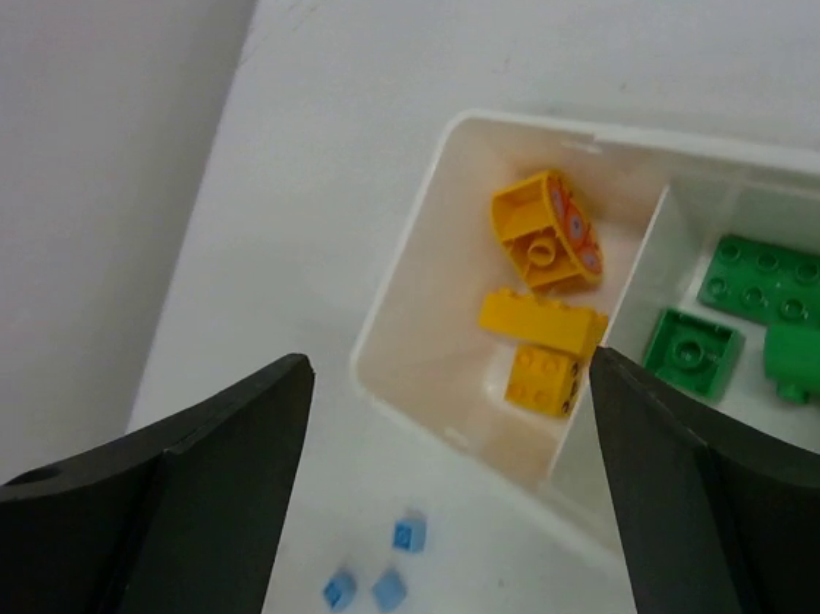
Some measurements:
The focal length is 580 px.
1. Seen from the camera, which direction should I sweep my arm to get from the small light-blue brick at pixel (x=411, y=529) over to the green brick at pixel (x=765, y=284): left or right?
Right.
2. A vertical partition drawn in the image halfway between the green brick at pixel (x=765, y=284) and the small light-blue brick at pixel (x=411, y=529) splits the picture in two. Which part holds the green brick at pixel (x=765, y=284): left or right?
Right.
